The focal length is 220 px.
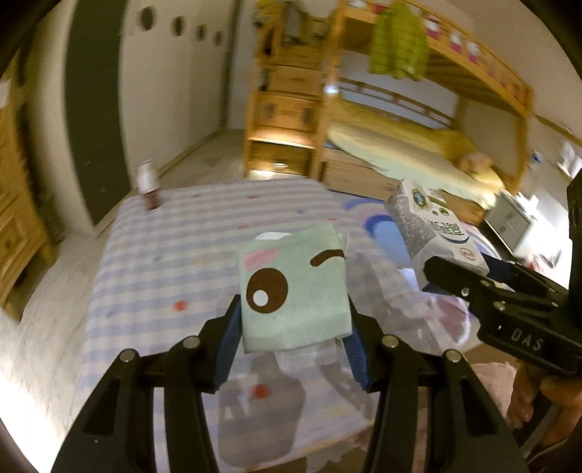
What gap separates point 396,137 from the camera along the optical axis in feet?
6.241

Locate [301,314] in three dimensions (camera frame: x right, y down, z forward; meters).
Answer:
(0.005, 0.032, 0.100)

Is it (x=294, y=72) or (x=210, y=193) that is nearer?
(x=210, y=193)

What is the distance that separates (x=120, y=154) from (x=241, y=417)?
1276mm

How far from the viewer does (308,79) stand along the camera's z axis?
151.0cm

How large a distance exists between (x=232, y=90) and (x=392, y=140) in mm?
1904

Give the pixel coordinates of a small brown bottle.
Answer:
(148, 185)

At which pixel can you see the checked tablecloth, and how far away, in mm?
(163, 276), 252 mm

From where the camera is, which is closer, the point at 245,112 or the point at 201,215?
the point at 201,215

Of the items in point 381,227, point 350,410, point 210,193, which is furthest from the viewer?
point 381,227

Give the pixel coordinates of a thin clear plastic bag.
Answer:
(418, 302)

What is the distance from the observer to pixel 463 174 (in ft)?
4.846

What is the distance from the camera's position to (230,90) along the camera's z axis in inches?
82.92

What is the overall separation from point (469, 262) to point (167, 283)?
30.9 centimetres

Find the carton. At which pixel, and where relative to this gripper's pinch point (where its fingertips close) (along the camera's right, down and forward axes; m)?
(432, 226), offset (0.112, -0.050, 0.020)

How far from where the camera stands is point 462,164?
155.4cm

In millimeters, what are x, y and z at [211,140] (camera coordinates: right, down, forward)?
(-797, -1069, 2002)

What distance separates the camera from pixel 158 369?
0.065 metres

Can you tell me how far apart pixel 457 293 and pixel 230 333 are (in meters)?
0.127

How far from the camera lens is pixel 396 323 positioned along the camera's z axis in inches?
9.60

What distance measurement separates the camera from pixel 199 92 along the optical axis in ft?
4.834

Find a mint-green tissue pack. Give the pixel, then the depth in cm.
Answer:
(293, 287), 10.8 cm
